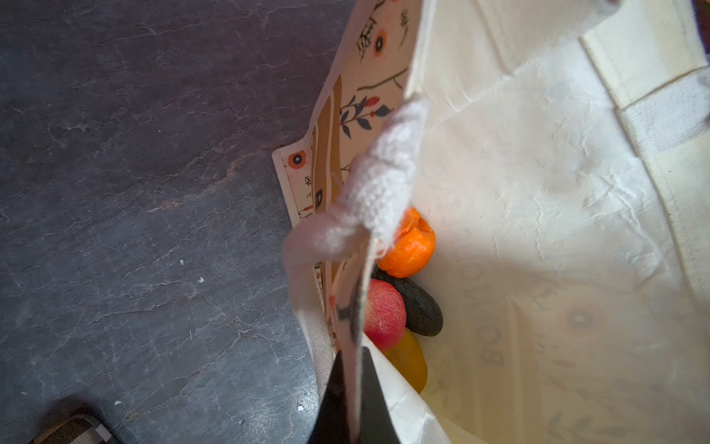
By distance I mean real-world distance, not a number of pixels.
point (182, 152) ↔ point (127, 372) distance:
0.234 m
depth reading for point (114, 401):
0.260 m
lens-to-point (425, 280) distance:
0.296 m
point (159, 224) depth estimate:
0.289 m
